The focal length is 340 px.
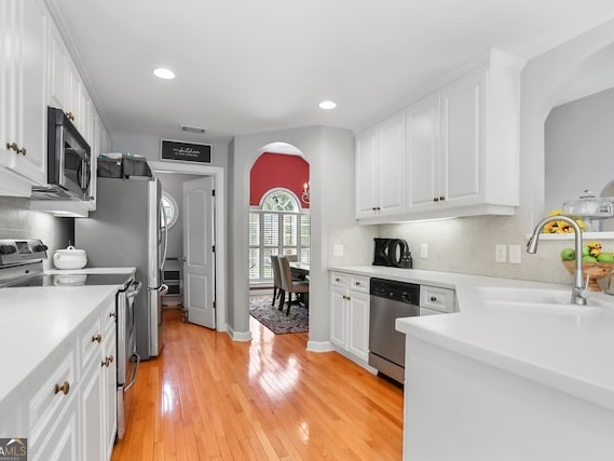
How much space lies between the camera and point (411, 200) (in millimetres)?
2954

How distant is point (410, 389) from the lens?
41.8 inches

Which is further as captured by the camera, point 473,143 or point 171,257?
point 171,257

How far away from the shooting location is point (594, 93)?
2920 mm

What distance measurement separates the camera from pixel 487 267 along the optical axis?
2614 millimetres

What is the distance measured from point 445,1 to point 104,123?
3.38 metres

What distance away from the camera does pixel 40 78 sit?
1607 millimetres

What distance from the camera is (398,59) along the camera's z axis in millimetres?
2363

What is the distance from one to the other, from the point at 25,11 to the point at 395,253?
3.15 metres

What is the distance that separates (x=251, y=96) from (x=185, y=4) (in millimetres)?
1180

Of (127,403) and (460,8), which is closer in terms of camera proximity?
(460,8)

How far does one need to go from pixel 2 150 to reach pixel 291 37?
1617 mm

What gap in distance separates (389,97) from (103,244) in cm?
292

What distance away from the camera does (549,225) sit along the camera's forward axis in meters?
2.19

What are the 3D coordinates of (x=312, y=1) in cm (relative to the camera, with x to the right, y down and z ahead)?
(3, -120, 178)

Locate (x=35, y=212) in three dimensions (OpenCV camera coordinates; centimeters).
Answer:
(-196, -13, 243)

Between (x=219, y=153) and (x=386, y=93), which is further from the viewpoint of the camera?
(x=219, y=153)

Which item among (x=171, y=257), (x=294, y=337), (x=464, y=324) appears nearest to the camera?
(x=464, y=324)

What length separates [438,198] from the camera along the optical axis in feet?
8.72

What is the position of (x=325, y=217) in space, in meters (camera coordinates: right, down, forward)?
(0.20, -0.14, 3.67)

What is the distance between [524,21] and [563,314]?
1689 millimetres

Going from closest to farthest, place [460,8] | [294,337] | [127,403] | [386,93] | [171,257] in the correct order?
[460,8] < [127,403] < [386,93] < [294,337] < [171,257]

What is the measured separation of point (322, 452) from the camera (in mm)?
1897
